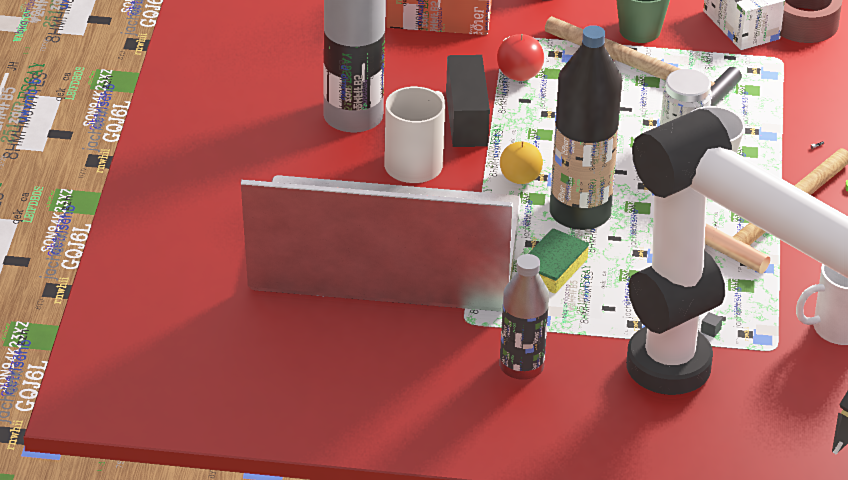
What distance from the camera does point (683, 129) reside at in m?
3.69

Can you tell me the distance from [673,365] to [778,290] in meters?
0.26

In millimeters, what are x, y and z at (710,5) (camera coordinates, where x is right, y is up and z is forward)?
(440, 360, 4540)

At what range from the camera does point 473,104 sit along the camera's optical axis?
4.26m

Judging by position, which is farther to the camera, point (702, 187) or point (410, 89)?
point (410, 89)

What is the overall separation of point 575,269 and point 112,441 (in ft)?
2.31

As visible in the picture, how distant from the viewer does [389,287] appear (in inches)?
157.39

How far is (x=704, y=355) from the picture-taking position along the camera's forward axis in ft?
12.81

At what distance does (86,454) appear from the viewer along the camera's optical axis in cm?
381.5

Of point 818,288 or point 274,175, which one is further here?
point 274,175

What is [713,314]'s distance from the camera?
399.0 cm

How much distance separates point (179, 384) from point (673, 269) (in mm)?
667

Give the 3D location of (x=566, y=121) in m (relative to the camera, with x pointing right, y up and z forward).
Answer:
(0.195, 0.162, 4.046)

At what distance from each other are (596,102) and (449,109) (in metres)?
0.38

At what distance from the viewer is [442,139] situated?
421.2 cm

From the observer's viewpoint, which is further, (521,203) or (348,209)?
(521,203)

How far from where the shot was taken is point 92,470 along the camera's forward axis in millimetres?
5084
